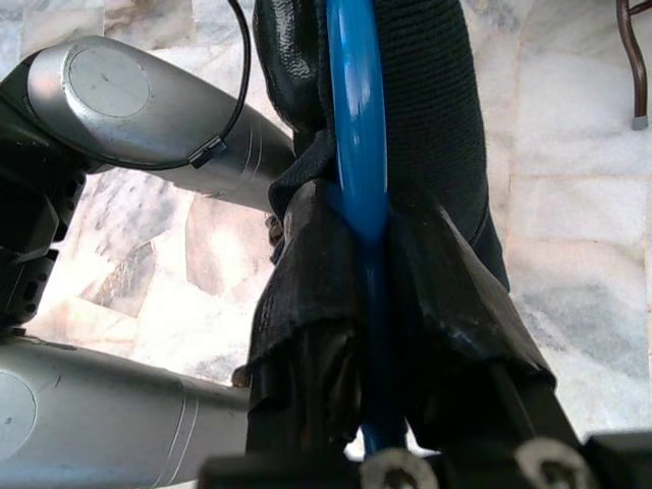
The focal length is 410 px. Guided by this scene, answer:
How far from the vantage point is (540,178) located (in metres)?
0.85

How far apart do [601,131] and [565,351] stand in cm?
45.5

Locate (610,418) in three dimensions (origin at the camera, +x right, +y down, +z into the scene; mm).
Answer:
(491, 310, 712)

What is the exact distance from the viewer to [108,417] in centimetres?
26.5

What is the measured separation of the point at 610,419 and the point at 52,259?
857 mm

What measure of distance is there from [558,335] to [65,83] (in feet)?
2.77

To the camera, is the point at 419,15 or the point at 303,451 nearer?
the point at 303,451

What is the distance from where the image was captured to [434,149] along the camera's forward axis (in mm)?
108

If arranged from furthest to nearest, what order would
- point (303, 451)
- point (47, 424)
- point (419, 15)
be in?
1. point (47, 424)
2. point (419, 15)
3. point (303, 451)

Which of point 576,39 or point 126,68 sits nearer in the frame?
point 126,68

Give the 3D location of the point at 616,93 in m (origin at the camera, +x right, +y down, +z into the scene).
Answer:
(0.607, -0.306, 0.862)

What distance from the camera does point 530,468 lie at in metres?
0.06

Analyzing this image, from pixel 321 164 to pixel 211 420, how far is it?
0.29 m

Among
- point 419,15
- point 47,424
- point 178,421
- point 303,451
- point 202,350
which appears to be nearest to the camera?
point 303,451

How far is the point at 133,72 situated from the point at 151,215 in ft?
2.59

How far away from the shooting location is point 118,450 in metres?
0.27

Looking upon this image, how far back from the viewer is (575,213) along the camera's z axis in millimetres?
830

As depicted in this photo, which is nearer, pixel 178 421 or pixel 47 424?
pixel 47 424

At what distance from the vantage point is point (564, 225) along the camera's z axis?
0.83 metres

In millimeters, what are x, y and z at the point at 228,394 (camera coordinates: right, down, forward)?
(-82, 129, 343)

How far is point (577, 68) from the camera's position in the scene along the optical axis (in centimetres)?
88.5

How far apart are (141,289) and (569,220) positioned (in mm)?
946

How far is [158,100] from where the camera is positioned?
290 millimetres
